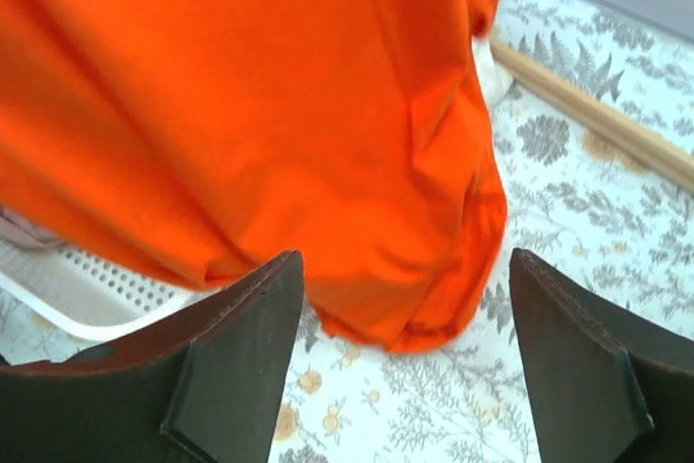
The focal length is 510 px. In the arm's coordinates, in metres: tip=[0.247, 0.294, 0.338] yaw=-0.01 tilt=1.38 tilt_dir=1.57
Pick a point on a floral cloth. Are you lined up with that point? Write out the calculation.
Floral cloth: at (377, 426)
Going straight down, the gripper lands at: (430, 401)
Offset right in the image ~ -0.045 m
Offset up in the image ~ -0.020 m
Image right, in the arm's axes = (cos(yaw), sin(yaw)) = (cos(-0.01), sin(-0.01)) = (1.000, -0.010)
Image up, in the arm's axes = (-sin(yaw), cos(yaw)) = (0.010, 1.000)
Move = offset right * image right + offset up * image up = -0.045 * (1.000, -0.010) + (-0.020) * (0.010, 1.000) = (-0.045, -0.020) m
New position = tip + move = (0.247, 0.294) + (-0.045, -0.020) = (0.202, 0.274) m
Length of the move = sqrt((-0.045)**2 + (-0.020)**2) = 0.049 m
Lined up (within 0.02 m)? 0.049 >= 0.02, so no
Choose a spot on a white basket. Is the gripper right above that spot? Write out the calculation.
White basket: at (91, 297)
Going straight down, the gripper lands at: (430, 401)
Offset right in the image ~ -0.314 m
Offset up in the image ~ 0.087 m
Image right, in the arm's axes = (cos(yaw), sin(yaw)) = (cos(-0.01), sin(-0.01)) = (1.000, -0.010)
Image up, in the arm's axes = (-sin(yaw), cos(yaw)) = (0.010, 1.000)
Move = offset right * image right + offset up * image up = -0.314 * (1.000, -0.010) + 0.087 * (0.010, 1.000) = (-0.313, 0.090) m
New position = tip + move = (0.247, 0.294) + (-0.313, 0.090) = (-0.066, 0.384) m
Length of the move = sqrt((-0.313)**2 + 0.090**2) = 0.326 m
Lined up (within 0.02 m)? 0.326 >= 0.02, so no
